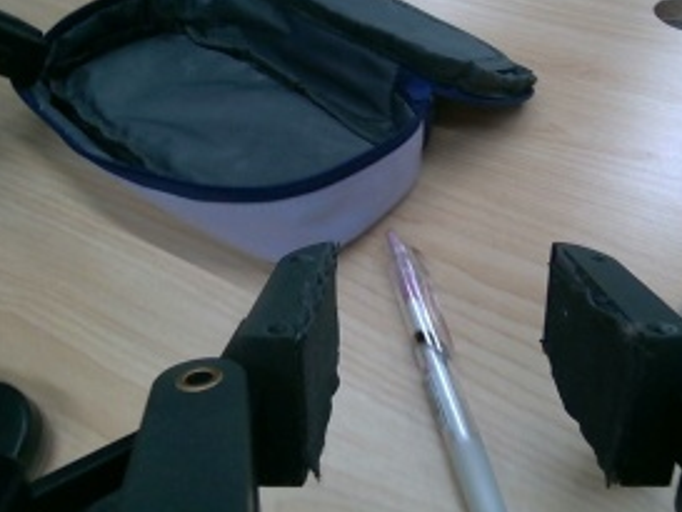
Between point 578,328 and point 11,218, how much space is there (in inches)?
10.48

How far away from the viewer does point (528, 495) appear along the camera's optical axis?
0.168 m

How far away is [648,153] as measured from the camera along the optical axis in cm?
26.0

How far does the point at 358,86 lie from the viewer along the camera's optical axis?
0.882 ft

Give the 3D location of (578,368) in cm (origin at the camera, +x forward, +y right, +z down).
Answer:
(8.3, 3.8, 1.8)

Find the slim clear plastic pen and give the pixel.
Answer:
(438,383)

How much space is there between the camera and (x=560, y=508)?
0.540ft

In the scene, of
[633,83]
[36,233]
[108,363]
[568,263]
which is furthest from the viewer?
[633,83]

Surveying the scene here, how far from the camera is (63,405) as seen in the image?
0.204 meters

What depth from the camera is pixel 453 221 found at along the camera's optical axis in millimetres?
244

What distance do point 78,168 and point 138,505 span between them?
26.7 centimetres

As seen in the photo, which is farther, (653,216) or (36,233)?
(36,233)

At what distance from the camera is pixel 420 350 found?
197 mm

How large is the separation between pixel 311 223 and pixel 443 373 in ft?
0.249

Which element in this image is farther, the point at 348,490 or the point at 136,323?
the point at 136,323

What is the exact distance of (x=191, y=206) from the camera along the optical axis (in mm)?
215

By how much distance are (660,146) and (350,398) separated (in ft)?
0.673

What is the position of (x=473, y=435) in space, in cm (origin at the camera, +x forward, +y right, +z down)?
(17.7, 4.4, 6.0)
